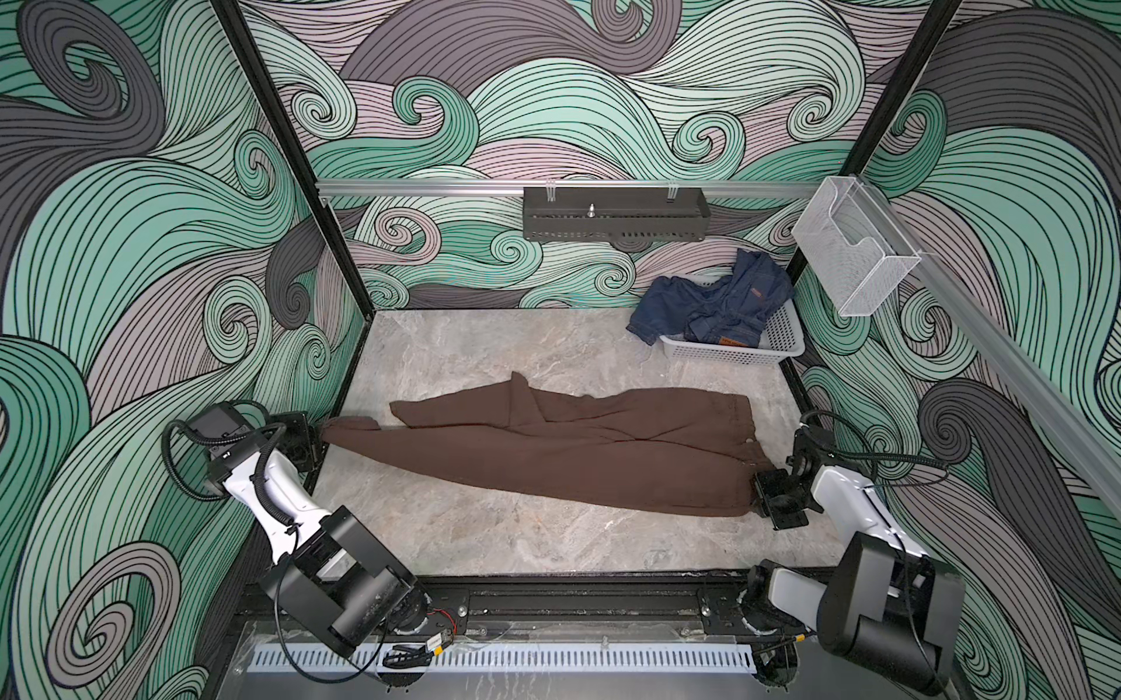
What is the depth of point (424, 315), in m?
1.240
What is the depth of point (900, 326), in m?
0.835
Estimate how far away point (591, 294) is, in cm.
125.4
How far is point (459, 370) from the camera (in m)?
1.112
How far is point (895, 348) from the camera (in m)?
0.847
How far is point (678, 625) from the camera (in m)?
0.735
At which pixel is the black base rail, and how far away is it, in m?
(452, 596), 0.767 m
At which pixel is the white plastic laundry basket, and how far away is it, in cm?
(783, 336), 110.5 cm
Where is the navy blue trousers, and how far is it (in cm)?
(731, 310), 116.1 cm
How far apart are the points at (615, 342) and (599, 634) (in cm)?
68.6
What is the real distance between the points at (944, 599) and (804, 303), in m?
0.874
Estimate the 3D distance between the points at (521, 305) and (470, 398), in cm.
36.0
